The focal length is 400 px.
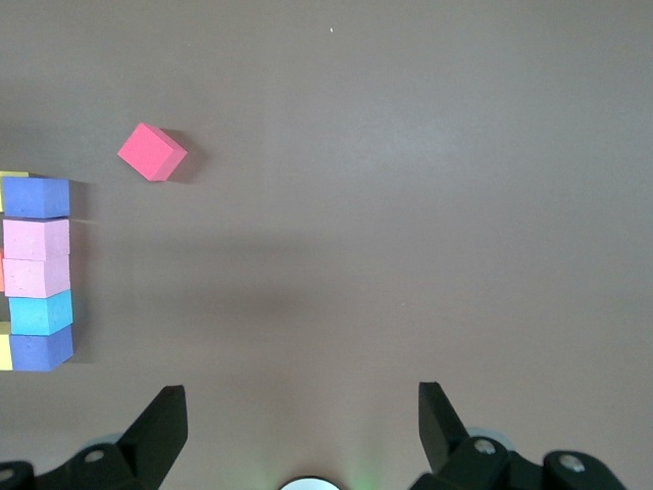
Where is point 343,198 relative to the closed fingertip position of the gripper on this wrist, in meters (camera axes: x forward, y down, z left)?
(0.482, -0.138, -0.034)

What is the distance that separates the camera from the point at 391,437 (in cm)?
71.5

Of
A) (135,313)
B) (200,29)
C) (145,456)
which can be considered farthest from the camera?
(135,313)

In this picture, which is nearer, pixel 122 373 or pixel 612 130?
pixel 612 130

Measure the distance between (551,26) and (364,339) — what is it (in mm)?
580

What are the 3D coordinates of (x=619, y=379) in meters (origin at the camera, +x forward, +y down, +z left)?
(0.696, 0.236, -0.518)

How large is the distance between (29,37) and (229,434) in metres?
0.730

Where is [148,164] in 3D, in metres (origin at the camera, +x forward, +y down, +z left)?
(0.576, -0.120, 0.265)

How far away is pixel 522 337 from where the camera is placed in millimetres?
685

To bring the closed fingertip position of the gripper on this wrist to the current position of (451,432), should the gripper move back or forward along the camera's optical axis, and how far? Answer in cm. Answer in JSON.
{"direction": "back", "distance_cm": 4.9}

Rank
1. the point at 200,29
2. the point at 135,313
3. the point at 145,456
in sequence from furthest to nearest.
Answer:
the point at 135,313 → the point at 200,29 → the point at 145,456

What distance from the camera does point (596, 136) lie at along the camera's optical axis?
629 mm

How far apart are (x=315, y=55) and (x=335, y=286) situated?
37.0cm

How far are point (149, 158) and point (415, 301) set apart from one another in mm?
478

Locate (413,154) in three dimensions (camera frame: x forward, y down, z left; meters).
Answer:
(0.635, -0.148, -0.136)

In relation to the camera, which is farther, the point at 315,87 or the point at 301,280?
the point at 301,280

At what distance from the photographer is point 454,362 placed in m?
0.692

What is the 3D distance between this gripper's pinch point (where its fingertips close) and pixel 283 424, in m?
0.611

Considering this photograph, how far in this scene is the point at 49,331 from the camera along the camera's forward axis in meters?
0.623

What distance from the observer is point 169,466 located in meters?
0.136

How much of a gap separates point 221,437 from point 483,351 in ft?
1.621

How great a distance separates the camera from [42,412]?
2.321 ft

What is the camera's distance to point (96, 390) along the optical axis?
2.299 feet

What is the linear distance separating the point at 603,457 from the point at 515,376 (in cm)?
23.7

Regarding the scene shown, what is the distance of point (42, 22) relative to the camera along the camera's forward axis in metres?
0.601

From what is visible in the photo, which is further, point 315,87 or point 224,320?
point 224,320

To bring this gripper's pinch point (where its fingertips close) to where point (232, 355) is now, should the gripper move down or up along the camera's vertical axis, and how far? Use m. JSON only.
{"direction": "down", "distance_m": 0.131}
